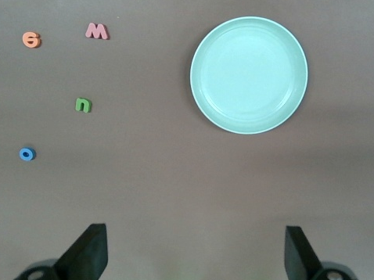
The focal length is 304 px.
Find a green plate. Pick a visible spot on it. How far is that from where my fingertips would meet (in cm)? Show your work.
Where the fingertips would meet: at (198, 232), depth ~ 16.4 cm
Green plate: at (249, 75), depth ~ 53.0 cm
Ahead = object depth - fingertip depth = 53.0 - 16.4 = 36.6 cm
Right of the fingertips ~ 6.4 cm
Down from the fingertips ~ -14.2 cm
Total distance = sqrt(ahead**2 + right**2 + down**2) = sqrt(36.6**2 + 6.4**2 + (-14.2)**2) = 39.8 cm
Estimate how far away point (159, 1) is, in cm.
49.9
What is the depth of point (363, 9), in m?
0.504
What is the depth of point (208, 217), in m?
0.606
